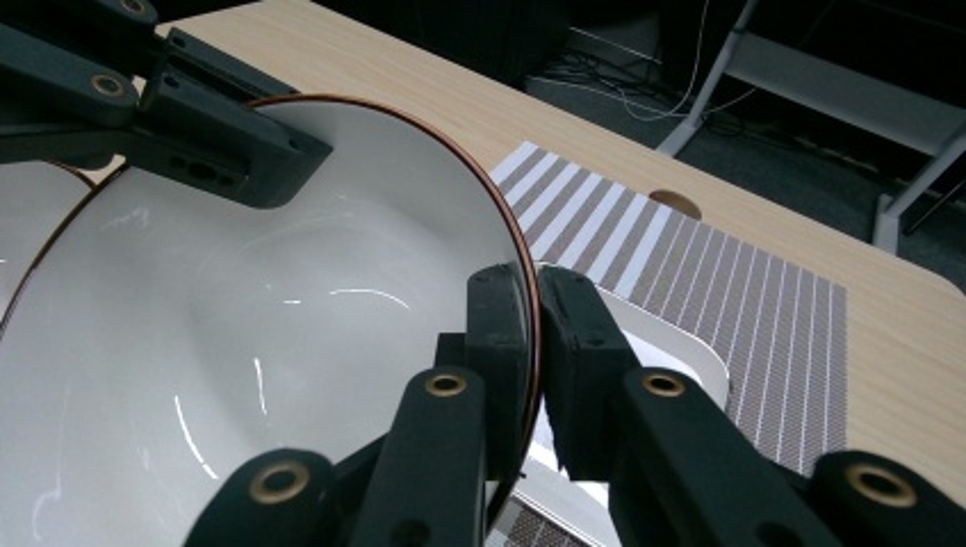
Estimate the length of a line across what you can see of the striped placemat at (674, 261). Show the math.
Actual span ≈ 31.3 cm
Endpoints: (539, 146), (844, 406)
Apparent span = sqrt((844 - 539)^2 + (406 - 146)^2) = 401 px
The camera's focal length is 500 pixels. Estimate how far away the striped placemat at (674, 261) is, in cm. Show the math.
Depth = focal length * actual span / apparent span = 500 * 31.3 / 401 = 39.0 cm
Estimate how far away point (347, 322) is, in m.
0.139
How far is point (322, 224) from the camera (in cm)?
13.4
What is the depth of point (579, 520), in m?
0.238
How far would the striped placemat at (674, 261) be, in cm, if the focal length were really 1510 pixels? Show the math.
Depth = focal length * actual span / apparent span = 1510 * 31.3 / 401 = 117.9 cm
